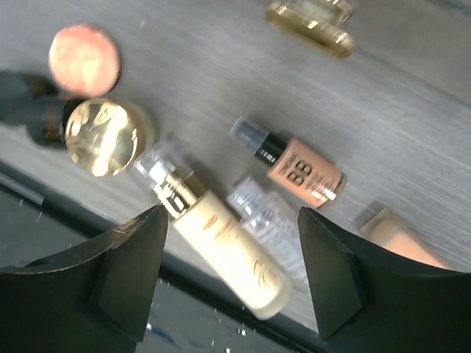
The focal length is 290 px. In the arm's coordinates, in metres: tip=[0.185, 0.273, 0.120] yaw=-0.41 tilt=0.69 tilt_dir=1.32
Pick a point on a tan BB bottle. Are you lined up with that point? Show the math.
Tan BB bottle: at (297, 165)
Going straight down, the gripper lands at: (247, 176)
Gap right in the image ≈ 0.039 m
Gap up in the image ≈ 0.014 m
Image right, in the arm's axes = (cos(yaw), sin(yaw)) = (cos(-0.41), sin(-0.41)) = (0.917, -0.399)
Image up, in the arm's axes = (-sin(yaw), cos(yaw)) = (0.399, 0.917)
Move = gap right * image right + gap up * image up = 0.039 * (0.917, -0.399) + 0.014 * (0.399, 0.917) = (0.041, -0.003) m
Goal = tip + move = (0.185, 0.273) + (0.041, -0.003) = (0.226, 0.270) m
Length of the move = sqrt(0.041^2 + (-0.003)^2) = 0.041 m
Lined up (within 0.02 m)? 0.041 >= 0.02, so no
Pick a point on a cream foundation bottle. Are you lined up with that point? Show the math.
Cream foundation bottle: at (229, 257)
Going straight down, the gripper lands at: (247, 176)
Gap right in the image ≈ -0.012 m
Gap up in the image ≈ -0.063 m
Image right, in the arm's axes = (cos(yaw), sin(yaw)) = (cos(-0.41), sin(-0.41)) = (0.917, -0.399)
Image up, in the arm's axes = (-sin(yaw), cos(yaw)) = (0.399, 0.917)
Move = gap right * image right + gap up * image up = -0.012 * (0.917, -0.399) + (-0.063) * (0.399, 0.917) = (-0.036, -0.053) m
Goal = tip + move = (0.185, 0.273) + (-0.036, -0.053) = (0.149, 0.220) m
Length of the move = sqrt((-0.036)^2 + (-0.053)^2) = 0.064 m
Lined up (within 0.02 m)? 0.064 >= 0.02, so no
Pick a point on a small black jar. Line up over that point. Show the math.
Small black jar: at (40, 118)
Going straight down, the gripper lands at: (247, 176)
Gap right in the image ≈ -0.156 m
Gap up in the image ≈ 0.047 m
Image right, in the arm's axes = (cos(yaw), sin(yaw)) = (cos(-0.41), sin(-0.41)) = (0.917, -0.399)
Image up, in the arm's axes = (-sin(yaw), cos(yaw)) = (0.399, 0.917)
Move = gap right * image right + gap up * image up = -0.156 * (0.917, -0.399) + 0.047 * (0.399, 0.917) = (-0.124, 0.105) m
Goal = tip + move = (0.185, 0.273) + (-0.124, 0.105) = (0.061, 0.378) m
Length of the move = sqrt((-0.124)^2 + 0.105^2) = 0.162 m
Lined up to begin with (within 0.02 m)? 0.162 >= 0.02, so no
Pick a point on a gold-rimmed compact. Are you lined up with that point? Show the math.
Gold-rimmed compact: at (102, 135)
Going straight down, the gripper lands at: (247, 176)
Gap right in the image ≈ -0.103 m
Gap up in the image ≈ 0.035 m
Image right, in the arm's axes = (cos(yaw), sin(yaw)) = (cos(-0.41), sin(-0.41)) = (0.917, -0.399)
Image up, in the arm's axes = (-sin(yaw), cos(yaw)) = (0.399, 0.917)
Move = gap right * image right + gap up * image up = -0.103 * (0.917, -0.399) + 0.035 * (0.399, 0.917) = (-0.080, 0.073) m
Goal = tip + move = (0.185, 0.273) + (-0.080, 0.073) = (0.105, 0.346) m
Length of the move = sqrt((-0.080)^2 + 0.073^2) = 0.108 m
Lined up (within 0.02 m)? 0.108 >= 0.02, so no
